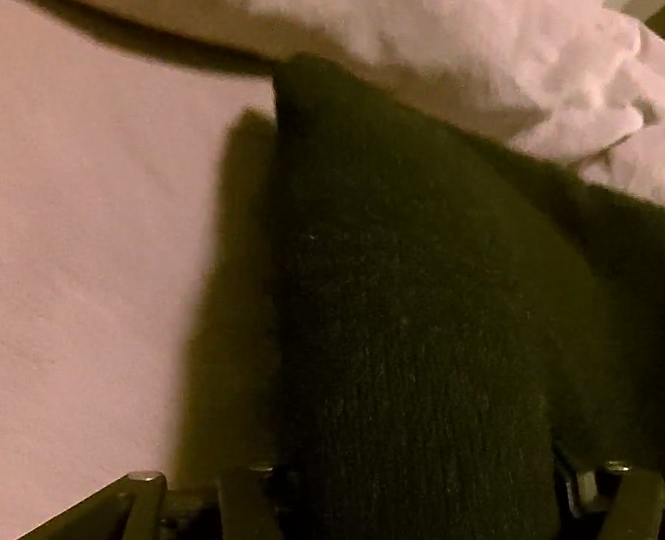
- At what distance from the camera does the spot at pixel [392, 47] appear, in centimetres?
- 33 cm.
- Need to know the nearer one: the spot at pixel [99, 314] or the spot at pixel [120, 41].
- The spot at pixel [99, 314].
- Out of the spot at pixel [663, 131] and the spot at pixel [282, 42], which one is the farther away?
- The spot at pixel [663, 131].
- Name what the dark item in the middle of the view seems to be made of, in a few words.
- Knitted or woven fabric
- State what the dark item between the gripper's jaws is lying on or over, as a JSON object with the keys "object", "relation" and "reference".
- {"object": "dark item", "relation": "on", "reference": "pale pink fabric"}
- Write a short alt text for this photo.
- Dark cloth between gripper jaws over pale pink fabric
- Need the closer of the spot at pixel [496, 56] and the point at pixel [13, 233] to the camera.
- The point at pixel [13, 233].
